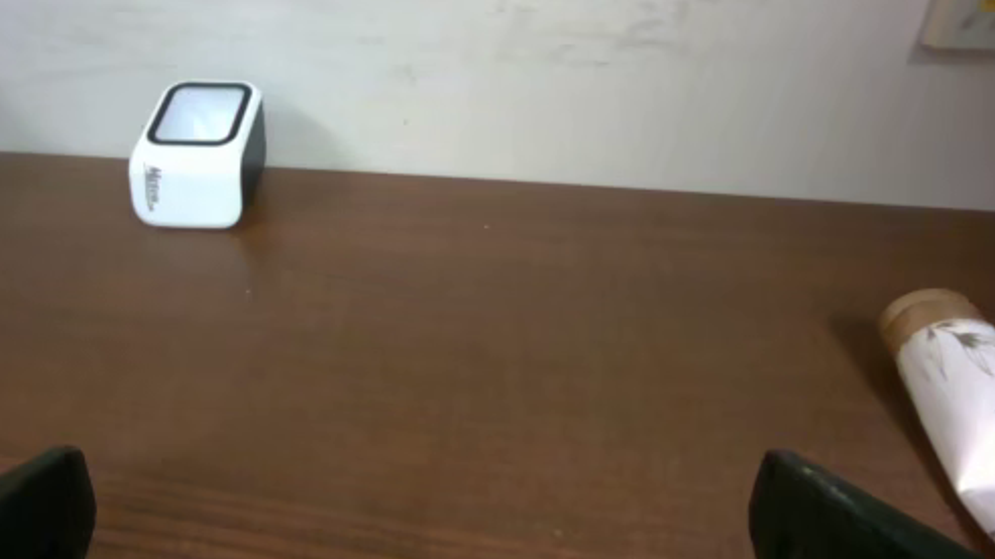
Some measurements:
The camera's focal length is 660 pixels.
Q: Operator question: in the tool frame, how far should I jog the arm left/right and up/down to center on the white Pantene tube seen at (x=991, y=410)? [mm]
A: right: 273 millimeters; down: 129 millimeters
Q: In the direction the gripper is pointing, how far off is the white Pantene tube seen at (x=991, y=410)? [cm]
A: 17.8 centimeters
